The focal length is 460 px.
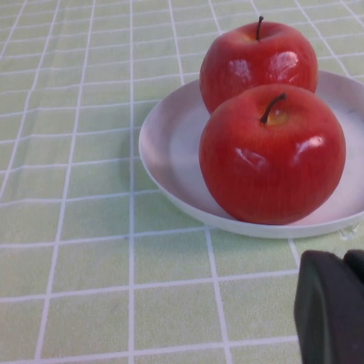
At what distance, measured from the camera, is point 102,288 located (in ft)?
0.84

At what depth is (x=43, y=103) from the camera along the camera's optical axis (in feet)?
1.36

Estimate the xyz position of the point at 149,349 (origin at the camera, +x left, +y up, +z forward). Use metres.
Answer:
(0.016, -0.084, 0.227)

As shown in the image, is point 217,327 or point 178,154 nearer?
point 217,327

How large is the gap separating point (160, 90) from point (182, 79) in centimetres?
2.6

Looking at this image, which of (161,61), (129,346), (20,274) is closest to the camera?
(129,346)

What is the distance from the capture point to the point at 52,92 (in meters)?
0.43

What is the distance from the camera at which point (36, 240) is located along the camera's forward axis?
288 millimetres

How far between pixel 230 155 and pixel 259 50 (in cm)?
8.8

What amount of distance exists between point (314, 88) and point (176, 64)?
0.17m

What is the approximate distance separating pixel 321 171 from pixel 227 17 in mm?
329

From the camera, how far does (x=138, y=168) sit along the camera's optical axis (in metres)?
0.33

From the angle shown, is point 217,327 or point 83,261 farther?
point 83,261

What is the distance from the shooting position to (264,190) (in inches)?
9.52

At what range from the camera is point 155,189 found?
315 mm

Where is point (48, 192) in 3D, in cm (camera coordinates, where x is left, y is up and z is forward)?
(9.5, -0.7, 32.2)

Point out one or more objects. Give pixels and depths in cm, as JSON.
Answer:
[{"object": "white plate", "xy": [171, 144], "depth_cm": 34.6}]

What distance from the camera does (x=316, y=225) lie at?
0.842ft
